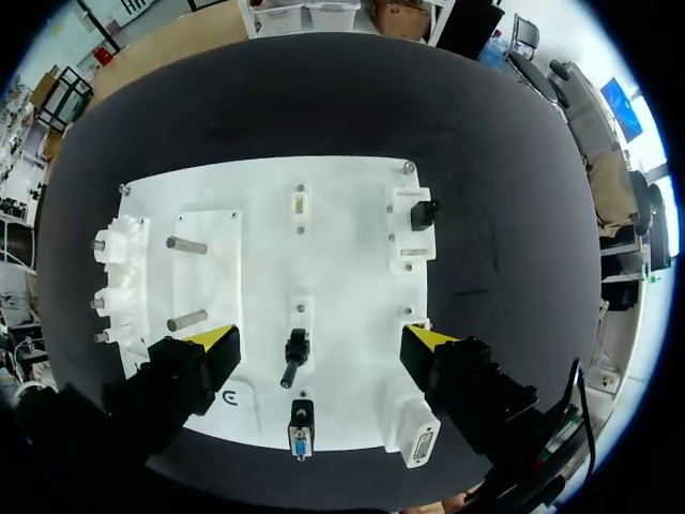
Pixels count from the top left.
Which is nearer to us in this shot, the spot at (288, 328) or the spot at (319, 76)?

The spot at (288, 328) is in front.

Please compute the straight-line distance between the spot at (493, 288) and the spot at (336, 350).

Around 153mm.

Depth reading at the spot at (336, 350)?

It's roughly 154mm from the lens.

Camera distance of the spot at (198, 298)?

Maybe 149mm.

I'd like the distance from the camera to the spot at (493, 288).

Roughly 169mm.

Can you tell how far the spot at (250, 283) is from the camera?

Roughly 157mm.

the depth at the spot at (333, 335)?

Roughly 155mm from the viewpoint.

